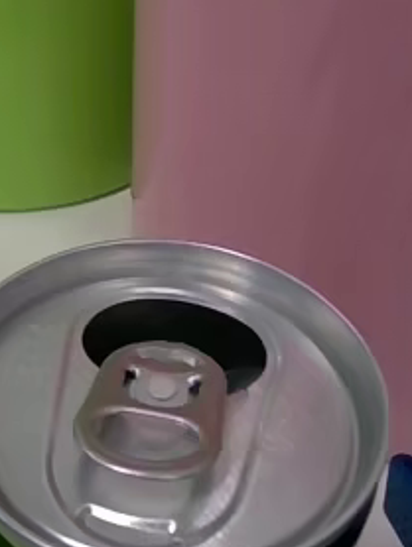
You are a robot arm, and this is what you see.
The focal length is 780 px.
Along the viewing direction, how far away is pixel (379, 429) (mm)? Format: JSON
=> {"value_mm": 90}
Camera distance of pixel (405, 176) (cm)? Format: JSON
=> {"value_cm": 16.0}
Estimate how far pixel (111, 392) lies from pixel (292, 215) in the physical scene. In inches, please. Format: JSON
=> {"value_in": 3.7}
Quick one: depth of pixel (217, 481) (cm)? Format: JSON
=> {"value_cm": 8.3}
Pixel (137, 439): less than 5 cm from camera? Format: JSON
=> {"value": false}
